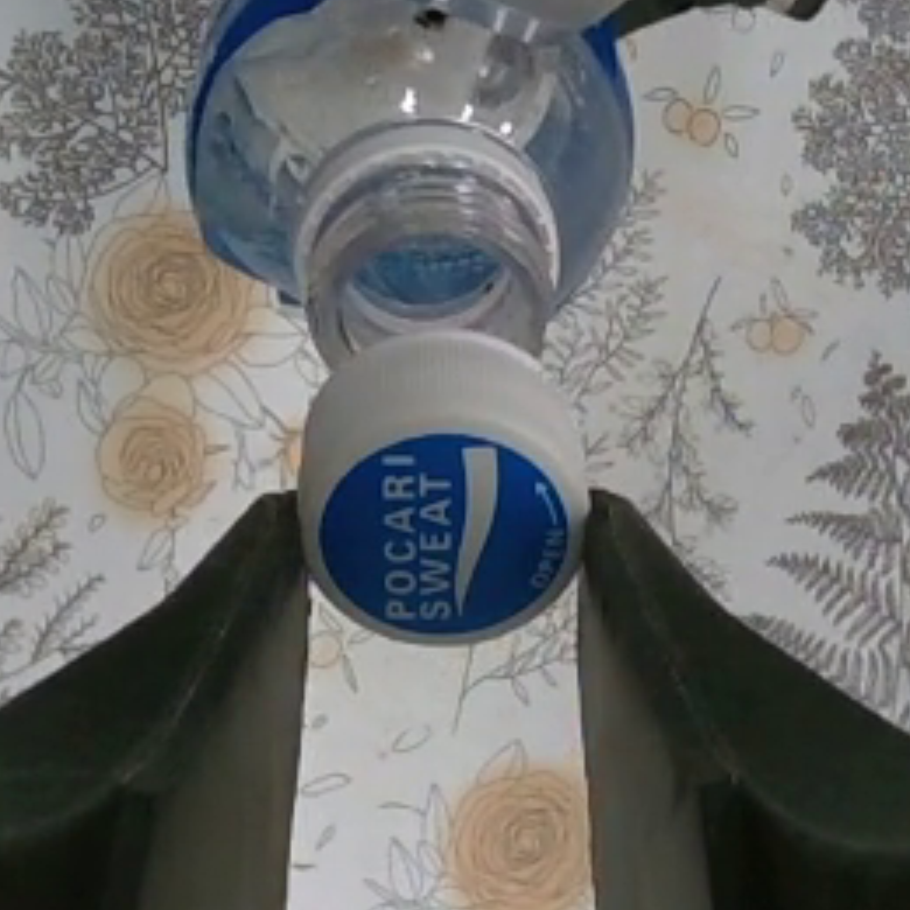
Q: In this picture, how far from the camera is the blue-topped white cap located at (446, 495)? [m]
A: 0.13 m from the camera.
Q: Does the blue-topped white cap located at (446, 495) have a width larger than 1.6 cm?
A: Yep
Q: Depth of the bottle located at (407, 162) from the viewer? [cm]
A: Maybe 15 cm.
